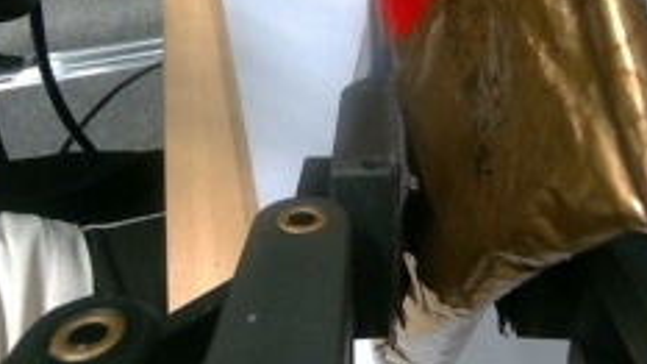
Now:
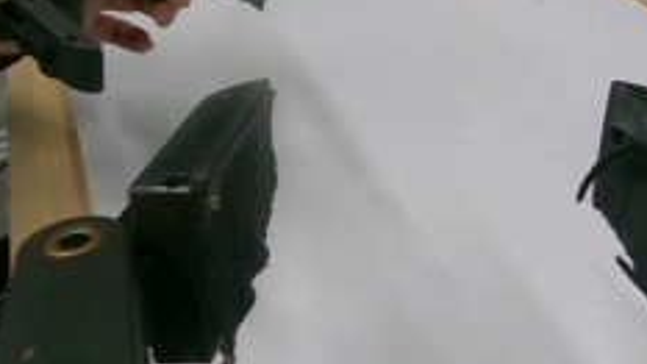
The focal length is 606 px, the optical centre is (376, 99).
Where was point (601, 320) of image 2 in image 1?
out of view
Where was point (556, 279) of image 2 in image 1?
out of view
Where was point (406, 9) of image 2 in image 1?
out of view
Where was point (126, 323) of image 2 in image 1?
on the gripper
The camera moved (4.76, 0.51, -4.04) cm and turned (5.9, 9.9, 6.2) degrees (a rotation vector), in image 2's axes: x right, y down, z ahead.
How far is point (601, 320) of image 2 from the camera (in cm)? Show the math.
Same point in image 1: out of view, so can't triangulate
Estimated depth ~ 32.0 cm
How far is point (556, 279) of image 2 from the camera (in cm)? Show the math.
Same point in image 1: out of view, so can't triangulate
Estimated depth ~ 34.0 cm
